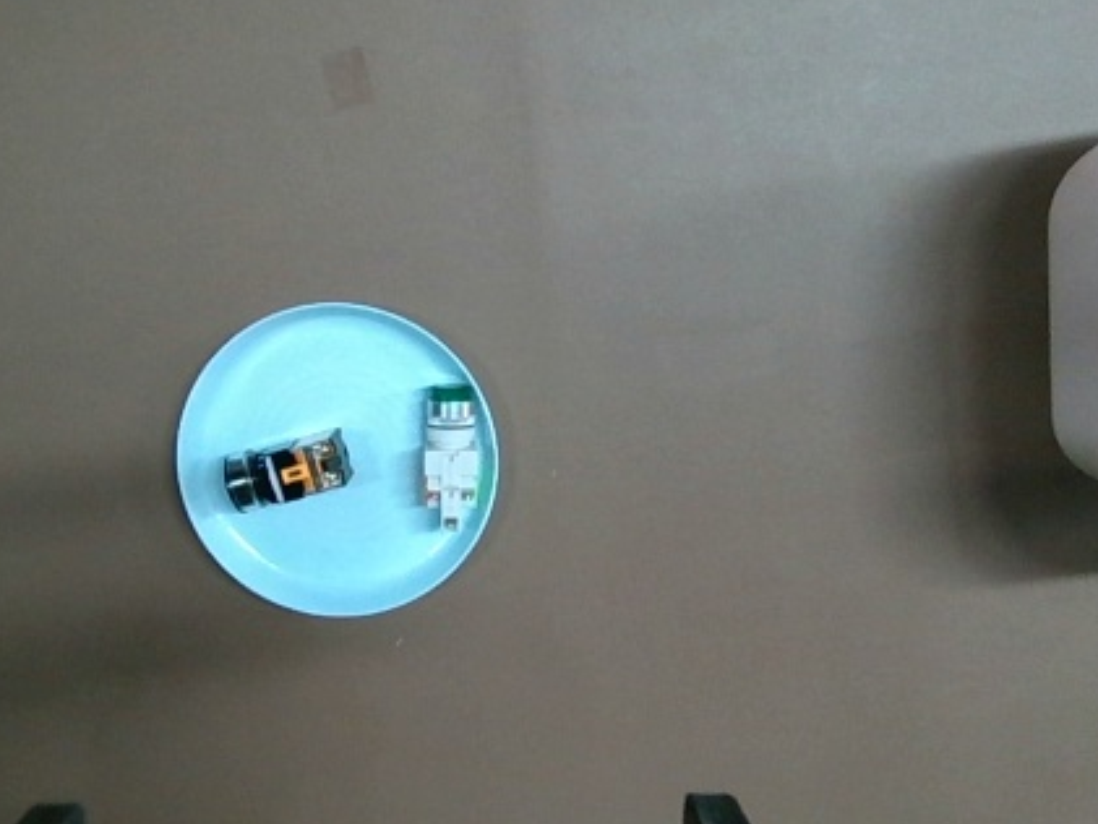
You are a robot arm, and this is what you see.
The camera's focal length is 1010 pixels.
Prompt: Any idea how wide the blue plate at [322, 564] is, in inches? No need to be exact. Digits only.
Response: 7

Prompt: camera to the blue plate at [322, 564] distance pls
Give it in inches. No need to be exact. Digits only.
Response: 24

